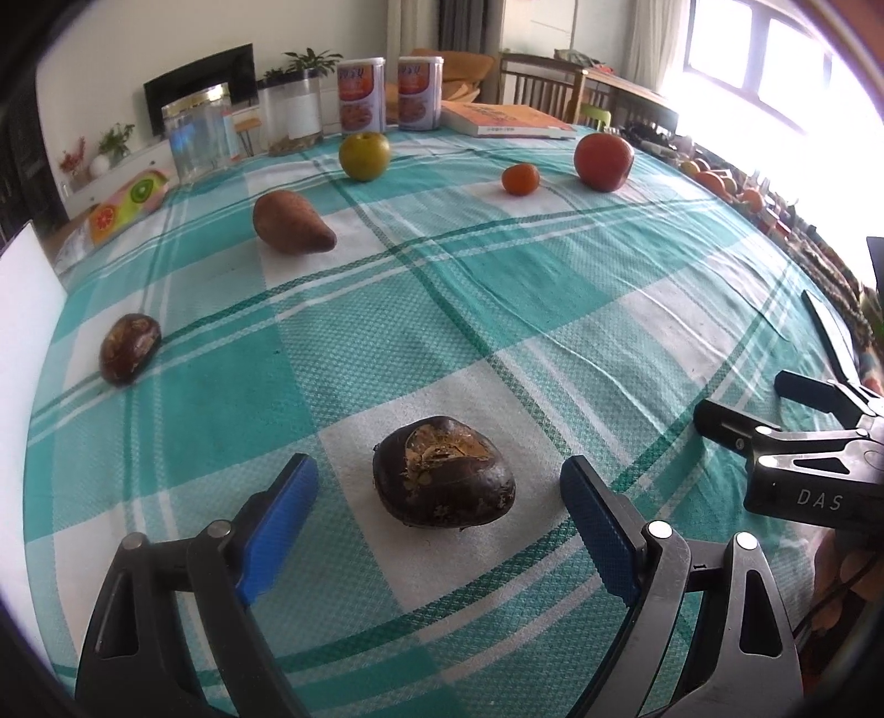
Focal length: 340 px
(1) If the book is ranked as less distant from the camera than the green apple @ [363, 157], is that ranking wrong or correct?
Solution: Wrong.
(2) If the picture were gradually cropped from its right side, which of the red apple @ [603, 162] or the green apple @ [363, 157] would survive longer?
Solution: The green apple.
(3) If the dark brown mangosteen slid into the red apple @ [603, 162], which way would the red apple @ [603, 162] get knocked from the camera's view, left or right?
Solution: Right.
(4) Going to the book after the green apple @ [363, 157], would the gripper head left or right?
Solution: Right.
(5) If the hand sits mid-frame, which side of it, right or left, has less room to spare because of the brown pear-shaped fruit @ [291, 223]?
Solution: Left.
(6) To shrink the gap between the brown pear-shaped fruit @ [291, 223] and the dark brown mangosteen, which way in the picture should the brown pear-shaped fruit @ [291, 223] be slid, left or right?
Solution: Right.
